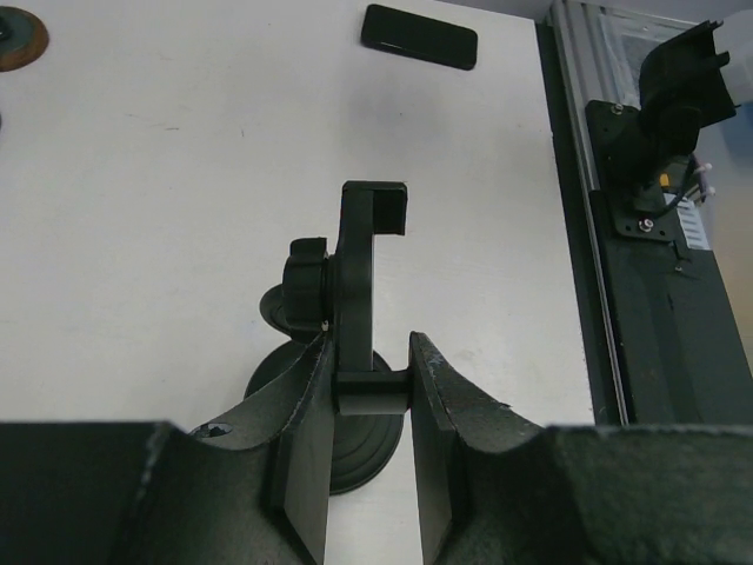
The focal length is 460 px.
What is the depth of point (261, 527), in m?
0.06
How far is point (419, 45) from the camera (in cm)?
56.4
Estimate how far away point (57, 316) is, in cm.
36.5
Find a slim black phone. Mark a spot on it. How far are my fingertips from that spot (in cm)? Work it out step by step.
Where the fingertips would meet: pixel (373, 343), depth: about 14.9 cm
Slim black phone: pixel (391, 30), depth: about 56.8 cm
Forward = object depth - fingertip depth = 56.8 - 14.9 = 41.9 cm
Right of the fingertips: about 1.7 cm
Down from the fingertips: about -33.9 cm
Distance = sqrt(forward^2 + right^2 + down^2) = sqrt(41.9^2 + 1.7^2 + (-33.9)^2) = 53.9 cm
